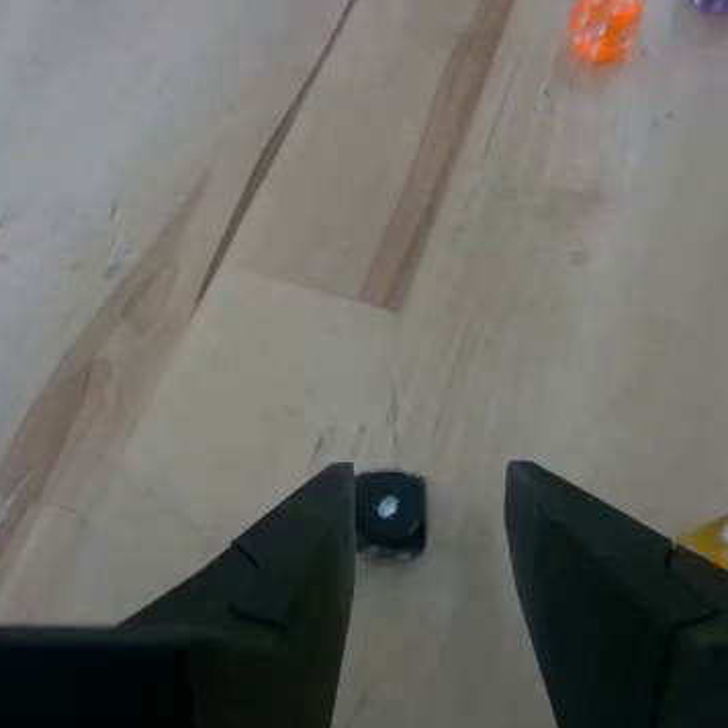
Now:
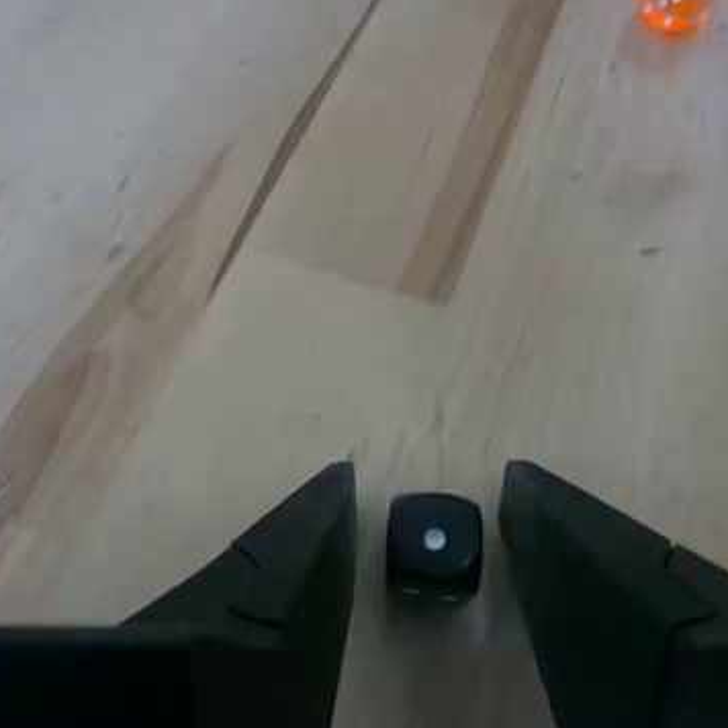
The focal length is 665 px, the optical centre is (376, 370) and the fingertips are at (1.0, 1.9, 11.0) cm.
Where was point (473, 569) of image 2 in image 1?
[419, 532]
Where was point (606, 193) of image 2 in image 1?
[539, 207]
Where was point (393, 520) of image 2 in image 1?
[357, 497]
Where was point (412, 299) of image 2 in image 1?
[370, 307]
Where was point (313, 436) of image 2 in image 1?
[289, 428]
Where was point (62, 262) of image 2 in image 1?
[64, 281]
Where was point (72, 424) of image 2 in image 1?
[79, 423]
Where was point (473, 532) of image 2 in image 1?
[418, 502]
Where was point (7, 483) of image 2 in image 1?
[25, 476]
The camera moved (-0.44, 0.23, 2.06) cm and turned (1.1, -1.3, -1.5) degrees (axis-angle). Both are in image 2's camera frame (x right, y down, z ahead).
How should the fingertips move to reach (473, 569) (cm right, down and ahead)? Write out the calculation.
In image 1: (419, 532)
Lens distortion: small
Corrected for the turn = (419, 532) rotated by (-1.1, 1.3, 1.5) degrees = (430, 547)
Parallax in x = 430 - 473 = -43 px
Pixels from centre = 430 - 376 = 54 px
Depth = (focal length * move right - pixels from centre * move ahead) / parallax = (665 * (-0.44) - 54 * 2.06) / (-43) = (-292.6 - 111.24) / (-43) = -403.84 / (-43) = 9.4 cm
Right of the camera = (x - centre x) * depth / focal length = (473 - 376) * 9.4 / 665 = 1.4 cm
Down from the camera = (y - centre y) * depth / focal length = (569 - 370) * 9.4 / 665 = 2.8 cm
Offset = (right, down, depth) - fingertips = (1.4, 2.8, 9.4) - (1.0, 1.9, 11.0) = (0.4, 0.9, -1.6) cm
Would closing now pinch that exact spot? yes
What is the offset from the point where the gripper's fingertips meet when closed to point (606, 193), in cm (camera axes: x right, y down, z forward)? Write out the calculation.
In image 1: (539, 207)
Lens distortion: small
Corrected for the turn = (539, 207) rotated by (-1.1, 1.3, 1.5) degrees = (558, 224)
Parallax in x = 558 - 606 = -48 px
Pixels from centre = 558 - 376 = 182 px
Depth = (focal length * move right - pixels from centre * move ahead) / parallax = (665 * (-0.44) - 182 * 2.06) / (-48) = (-292.6 - 374.92) / (-48) = -667.52 / (-48) = 13.9 cm
Right of the camera = (x - centre x) * depth / focal length = (606 - 376) * 13.9 / 665 = 4.8 cm
Down from the camera = (y - centre y) * depth / focal length = (193 - 370) * 13.9 / 665 = -3.7 cm
Offset = (right, down, depth) - fingertips = (4.8, -3.7, 13.9) - (1.0, 1.9, 11.0) = (3.8, -5.6, 2.9) cm
Would closing now pinch that exact spot? no
